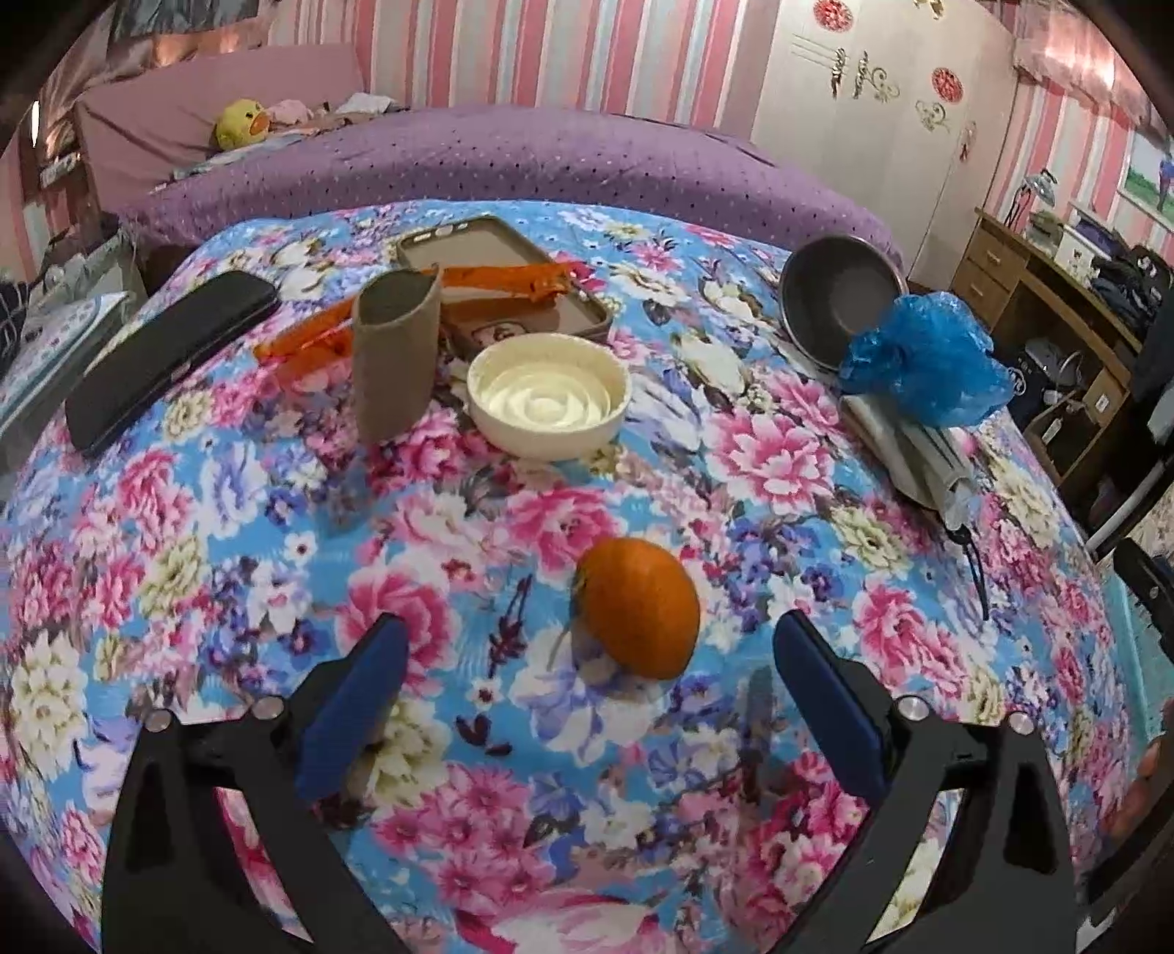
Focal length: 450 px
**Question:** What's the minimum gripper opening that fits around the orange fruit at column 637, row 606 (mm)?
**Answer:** Approximately 39 millimetres.

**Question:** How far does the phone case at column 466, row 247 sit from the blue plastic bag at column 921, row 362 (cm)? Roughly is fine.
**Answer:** Just about 26 centimetres.

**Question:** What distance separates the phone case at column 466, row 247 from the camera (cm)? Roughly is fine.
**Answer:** About 25 centimetres.

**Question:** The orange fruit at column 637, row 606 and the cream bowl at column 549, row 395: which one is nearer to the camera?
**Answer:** The orange fruit is nearer the lens.

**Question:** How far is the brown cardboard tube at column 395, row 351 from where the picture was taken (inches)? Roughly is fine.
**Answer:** 5 inches.

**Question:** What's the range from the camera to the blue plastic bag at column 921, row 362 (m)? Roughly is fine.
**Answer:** It's roughly 0.15 metres from the lens.

